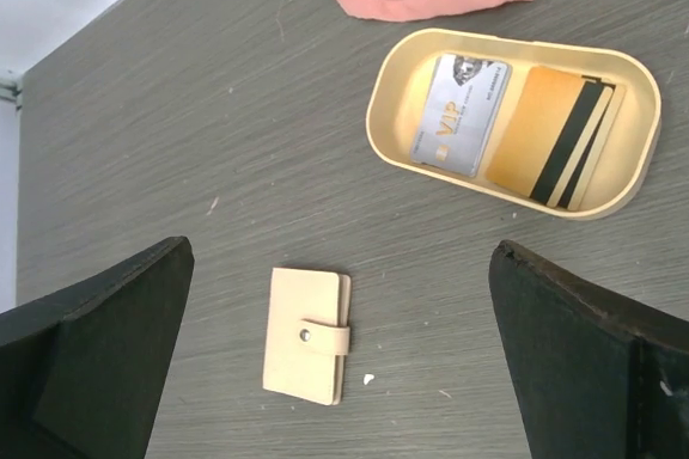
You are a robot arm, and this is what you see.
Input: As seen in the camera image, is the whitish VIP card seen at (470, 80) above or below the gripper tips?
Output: The whitish VIP card seen at (470, 80) appears above the gripper tips in the camera image.
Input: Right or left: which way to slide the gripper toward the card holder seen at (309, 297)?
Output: Hmm, left.
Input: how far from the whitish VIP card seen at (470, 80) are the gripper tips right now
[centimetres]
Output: Around 27.0 centimetres, I'd say.
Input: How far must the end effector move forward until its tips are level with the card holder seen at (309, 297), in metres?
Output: Approximately 0.125 metres.
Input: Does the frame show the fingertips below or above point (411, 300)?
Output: The fingertips appear above point (411, 300) in the frame.
